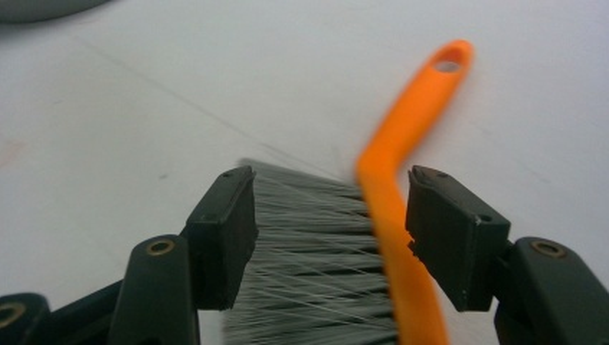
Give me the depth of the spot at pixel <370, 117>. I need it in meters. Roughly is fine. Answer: 0.18
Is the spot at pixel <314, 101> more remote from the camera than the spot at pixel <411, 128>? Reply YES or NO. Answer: YES.
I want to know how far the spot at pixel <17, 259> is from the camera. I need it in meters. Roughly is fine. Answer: 0.16
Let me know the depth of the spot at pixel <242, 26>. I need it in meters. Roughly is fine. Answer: 0.24
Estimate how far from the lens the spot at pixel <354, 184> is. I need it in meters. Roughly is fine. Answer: 0.16
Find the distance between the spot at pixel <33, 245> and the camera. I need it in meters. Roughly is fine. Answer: 0.16
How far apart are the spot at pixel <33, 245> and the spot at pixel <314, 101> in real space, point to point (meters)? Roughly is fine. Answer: 0.17
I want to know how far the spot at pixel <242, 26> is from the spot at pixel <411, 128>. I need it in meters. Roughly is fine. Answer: 0.16
